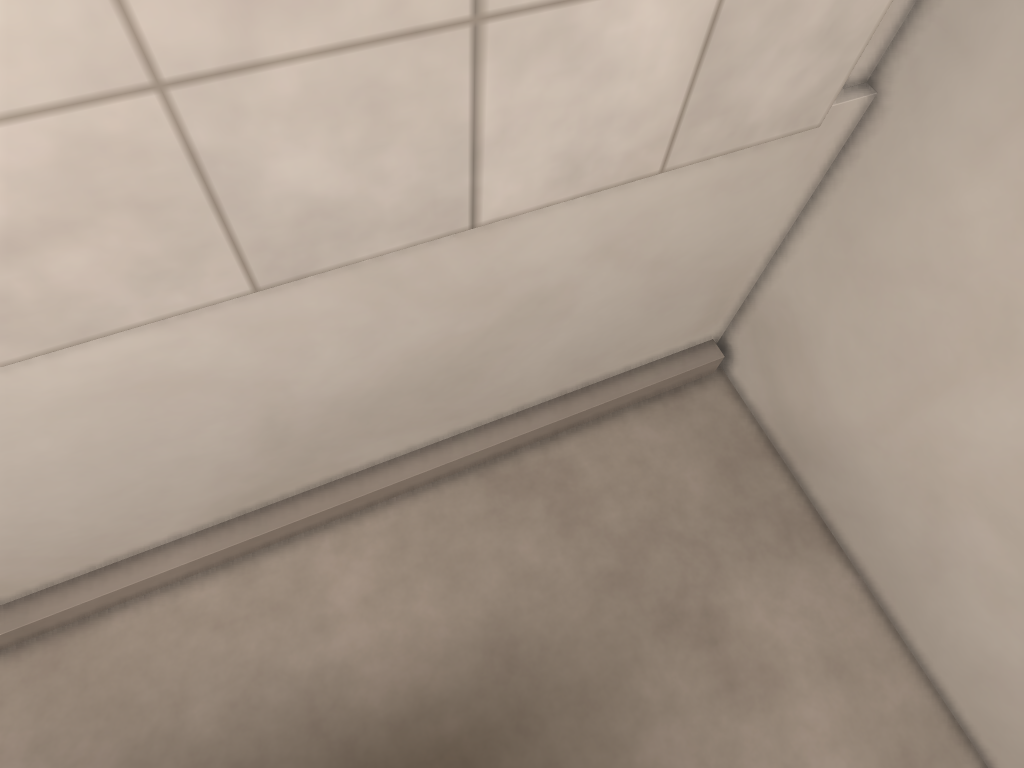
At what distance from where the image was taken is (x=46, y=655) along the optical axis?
4.519 ft

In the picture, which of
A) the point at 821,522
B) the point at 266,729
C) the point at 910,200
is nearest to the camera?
the point at 910,200

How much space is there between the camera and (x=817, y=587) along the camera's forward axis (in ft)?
5.075

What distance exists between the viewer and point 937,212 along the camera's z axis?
1.072 m

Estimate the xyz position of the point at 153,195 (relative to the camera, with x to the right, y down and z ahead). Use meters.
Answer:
(-0.359, -0.189, 0.652)

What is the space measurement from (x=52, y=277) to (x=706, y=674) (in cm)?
140.6

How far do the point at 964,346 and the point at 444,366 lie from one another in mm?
917

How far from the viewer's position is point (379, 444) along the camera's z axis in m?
1.444

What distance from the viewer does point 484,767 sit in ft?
4.363

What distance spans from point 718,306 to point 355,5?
120.5cm

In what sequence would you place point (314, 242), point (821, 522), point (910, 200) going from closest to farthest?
1. point (314, 242)
2. point (910, 200)
3. point (821, 522)

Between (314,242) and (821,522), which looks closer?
(314,242)

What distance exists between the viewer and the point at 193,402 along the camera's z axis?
1029 mm

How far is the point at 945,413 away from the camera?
46.78 inches

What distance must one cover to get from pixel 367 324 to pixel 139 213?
42.0cm

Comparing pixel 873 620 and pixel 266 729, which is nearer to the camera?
pixel 266 729

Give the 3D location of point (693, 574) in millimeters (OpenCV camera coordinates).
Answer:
(431, 452, 1543)

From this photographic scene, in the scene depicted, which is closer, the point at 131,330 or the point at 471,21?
the point at 471,21

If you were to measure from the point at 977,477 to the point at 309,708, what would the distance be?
1.375 meters

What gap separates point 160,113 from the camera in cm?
58.6

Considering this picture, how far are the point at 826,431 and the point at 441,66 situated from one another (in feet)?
4.066

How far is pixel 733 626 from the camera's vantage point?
149.3 centimetres

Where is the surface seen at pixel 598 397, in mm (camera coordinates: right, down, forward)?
(220, 34, 1652)
